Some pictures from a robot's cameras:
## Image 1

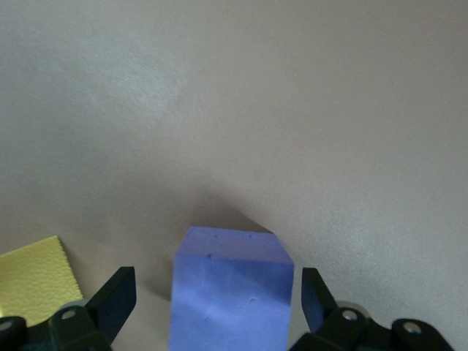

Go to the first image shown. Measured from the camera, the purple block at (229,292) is 14 cm away.
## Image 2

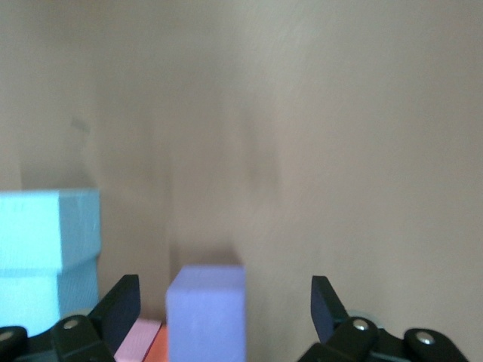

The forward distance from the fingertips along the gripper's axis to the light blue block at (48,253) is 6 cm.
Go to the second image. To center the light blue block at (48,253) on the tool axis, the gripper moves 14 cm to the left and 0 cm up.
